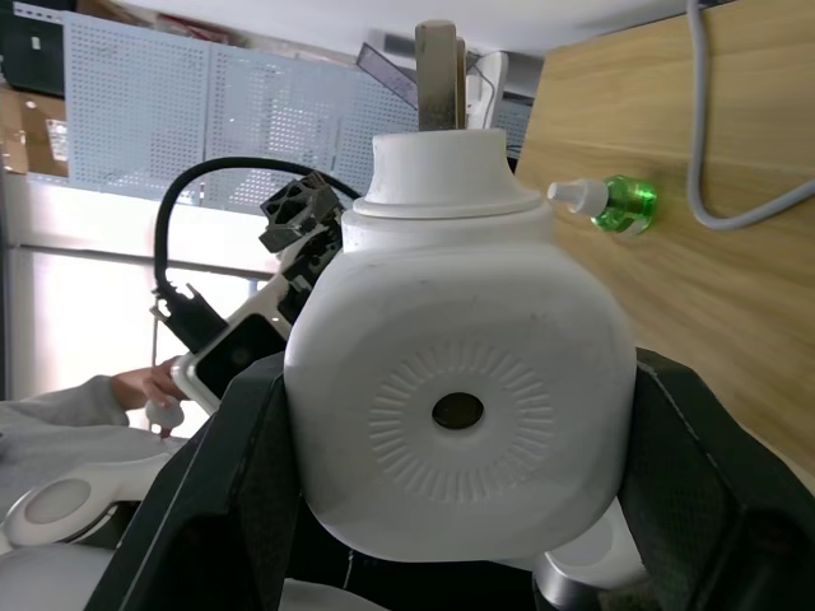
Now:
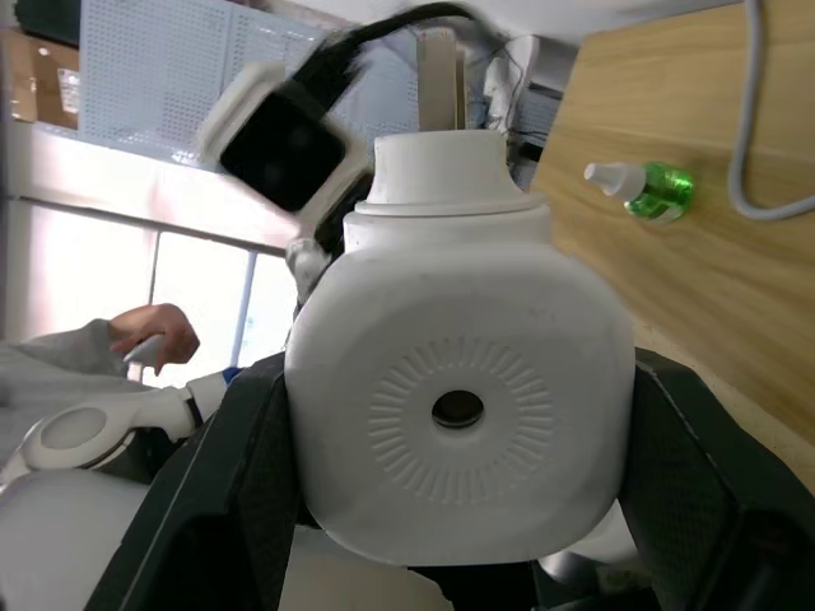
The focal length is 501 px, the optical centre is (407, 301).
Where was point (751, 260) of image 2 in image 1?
[716, 269]
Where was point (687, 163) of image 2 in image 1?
[647, 175]
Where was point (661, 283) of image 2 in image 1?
[634, 295]
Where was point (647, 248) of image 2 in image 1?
[619, 261]
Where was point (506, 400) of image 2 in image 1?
moved
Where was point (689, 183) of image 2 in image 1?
[652, 195]
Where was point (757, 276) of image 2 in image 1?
[722, 285]
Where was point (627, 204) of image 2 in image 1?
[593, 219]
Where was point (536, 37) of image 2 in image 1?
[505, 53]
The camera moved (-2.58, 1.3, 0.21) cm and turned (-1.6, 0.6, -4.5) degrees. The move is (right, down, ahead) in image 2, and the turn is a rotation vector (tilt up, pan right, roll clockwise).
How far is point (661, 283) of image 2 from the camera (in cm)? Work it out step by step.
Match in image 1: (634, 295)
Lens distortion: small
Without the rotation = (634, 295) rotated by (1.6, -0.6, 4.5) degrees = (628, 299)
Shift in x = 628 − 661 = -33 px
Pixels from centre = 628 − 407 = 221 px
Depth = (focal length × move right − pixels from centre × move ahead) ÷ shift = (501 × (-2.58) − 221 × 0.21) ÷ (-33) = (-1292.58 − 46.41) ÷ (-33) = -1338.99 ÷ (-33) = 40.6 cm
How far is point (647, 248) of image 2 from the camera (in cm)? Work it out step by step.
Match in image 1: (619, 261)
Lens distortion: small
Without the rotation = (619, 261) rotated by (1.6, -0.6, 4.5) degrees = (616, 264)
Shift in x = 616 − 647 = -31 px
Pixels from centre = 616 − 407 = 209 px
Depth = (focal length × move right − pixels from centre × move ahead) ÷ shift = (501 × (-2.58) − 209 × 0.21) ÷ (-31) = (-1292.58 − 43.89) ÷ (-31) = -1336.47 ÷ (-31) = 43.1 cm
